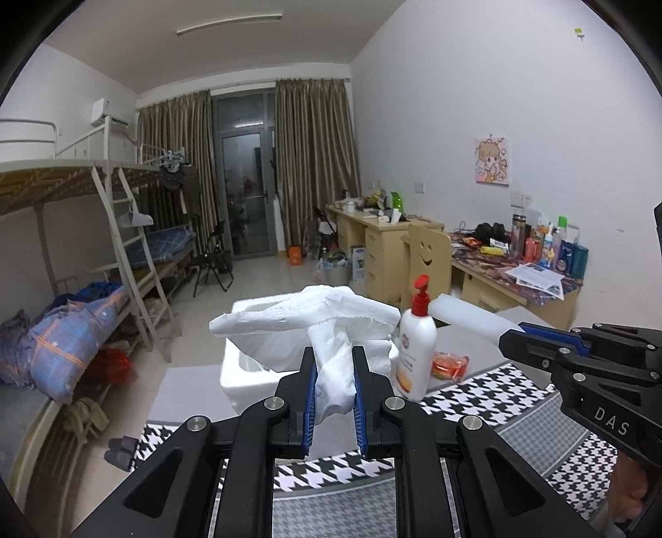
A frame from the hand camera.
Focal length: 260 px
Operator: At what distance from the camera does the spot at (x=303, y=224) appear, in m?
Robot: Relative to the camera, the spot at (x=303, y=224) sits at a depth of 3.572m.
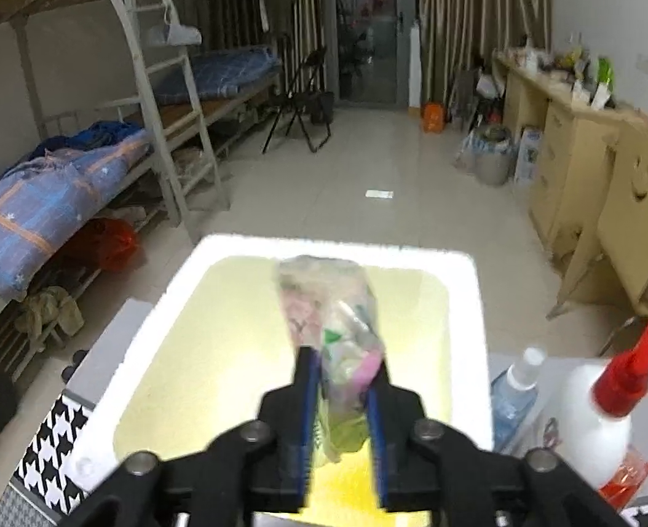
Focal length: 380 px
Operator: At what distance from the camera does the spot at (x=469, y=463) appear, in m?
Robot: Relative to the camera, the spot at (x=469, y=463) sits at a depth of 0.066m.
